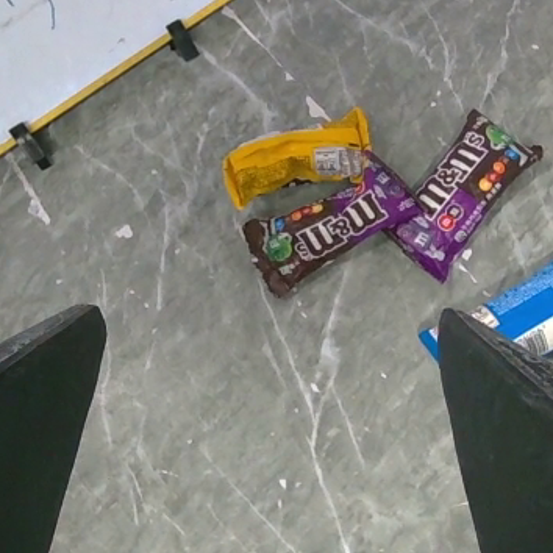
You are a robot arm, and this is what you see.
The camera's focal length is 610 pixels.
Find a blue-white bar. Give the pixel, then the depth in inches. x=541, y=311, 15.6 inches
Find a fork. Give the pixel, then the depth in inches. Fork not visible.
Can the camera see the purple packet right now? Yes.
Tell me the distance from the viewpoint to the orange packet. 17.1 inches.
